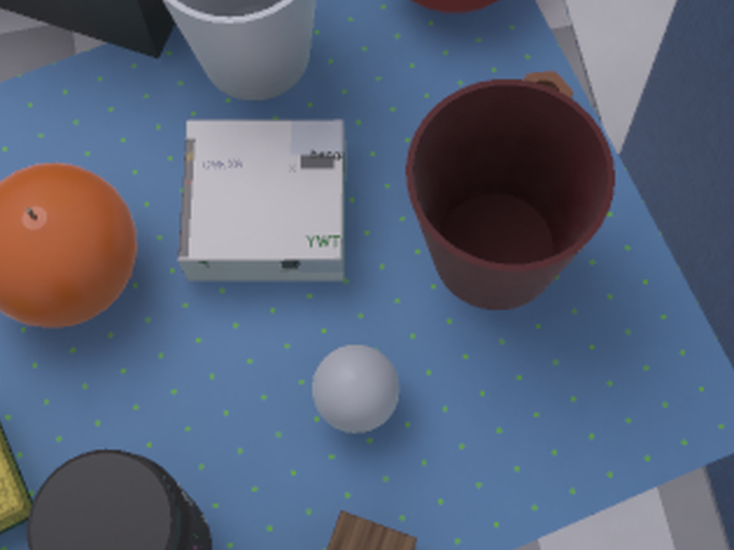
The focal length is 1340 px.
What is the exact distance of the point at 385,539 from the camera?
584 mm

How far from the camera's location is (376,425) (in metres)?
0.612

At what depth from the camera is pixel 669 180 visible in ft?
4.655

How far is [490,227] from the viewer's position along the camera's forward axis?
2.165 ft

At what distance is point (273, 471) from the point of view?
0.629 meters

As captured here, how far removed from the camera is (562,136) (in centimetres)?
59.8
